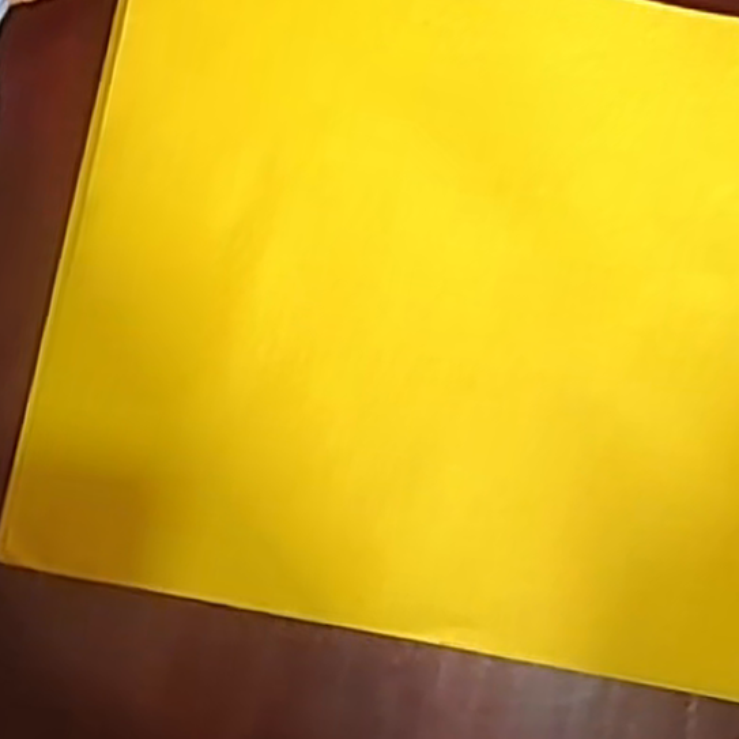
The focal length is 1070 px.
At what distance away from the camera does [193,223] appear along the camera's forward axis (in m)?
0.414

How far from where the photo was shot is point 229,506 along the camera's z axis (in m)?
0.402

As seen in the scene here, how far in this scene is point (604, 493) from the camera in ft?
1.390

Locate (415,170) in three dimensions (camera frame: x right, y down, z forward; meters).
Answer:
(0.018, -0.078, 0.426)

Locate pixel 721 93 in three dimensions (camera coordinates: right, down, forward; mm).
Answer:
(143, -111, 435)

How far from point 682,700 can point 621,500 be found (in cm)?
8.4

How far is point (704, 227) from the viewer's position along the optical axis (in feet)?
1.424

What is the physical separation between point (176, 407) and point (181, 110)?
0.113m

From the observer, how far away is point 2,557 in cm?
39.5

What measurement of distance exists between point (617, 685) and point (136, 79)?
30.1 cm

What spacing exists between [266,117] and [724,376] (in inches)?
8.22

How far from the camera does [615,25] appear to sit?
436 mm

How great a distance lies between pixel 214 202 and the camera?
0.415 m

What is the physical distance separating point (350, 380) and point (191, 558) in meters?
0.090

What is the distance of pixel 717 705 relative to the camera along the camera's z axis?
16.66 inches

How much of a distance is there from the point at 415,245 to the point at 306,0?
10.5cm

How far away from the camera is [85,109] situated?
0.426 meters

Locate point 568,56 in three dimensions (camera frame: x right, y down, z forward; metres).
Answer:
(0.080, -0.126, 0.435)
